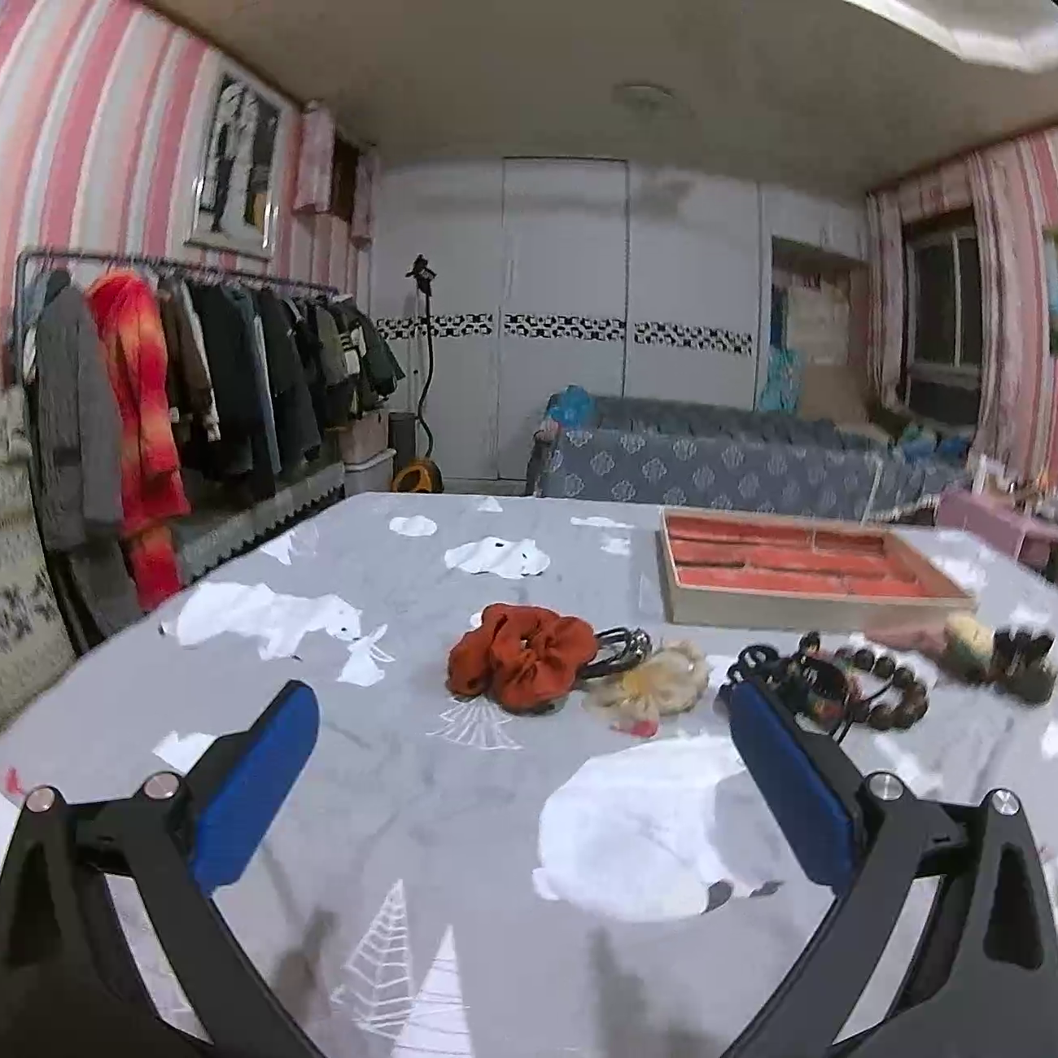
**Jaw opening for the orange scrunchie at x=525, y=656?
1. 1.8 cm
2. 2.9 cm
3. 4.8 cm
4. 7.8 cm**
4.

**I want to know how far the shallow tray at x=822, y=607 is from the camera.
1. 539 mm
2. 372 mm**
2.

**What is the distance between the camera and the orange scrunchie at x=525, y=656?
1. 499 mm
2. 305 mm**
2.

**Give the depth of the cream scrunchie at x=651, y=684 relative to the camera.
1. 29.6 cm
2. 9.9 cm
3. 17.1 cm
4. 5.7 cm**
1.

